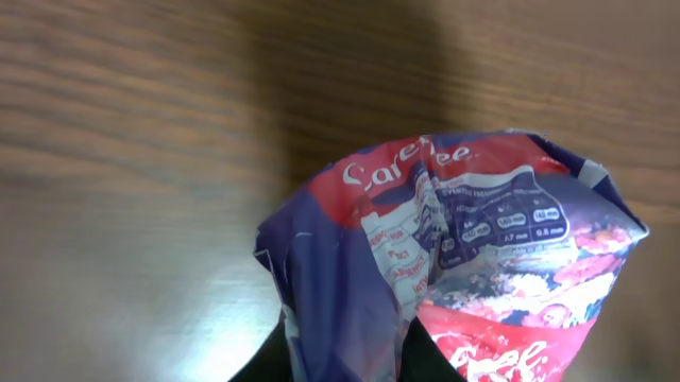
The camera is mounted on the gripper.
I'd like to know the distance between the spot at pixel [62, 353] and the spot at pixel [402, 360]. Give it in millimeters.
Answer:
210 mm.
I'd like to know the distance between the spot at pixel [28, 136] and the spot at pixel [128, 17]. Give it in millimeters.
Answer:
75 mm.
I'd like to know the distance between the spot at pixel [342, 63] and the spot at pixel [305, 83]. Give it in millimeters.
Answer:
25 mm.
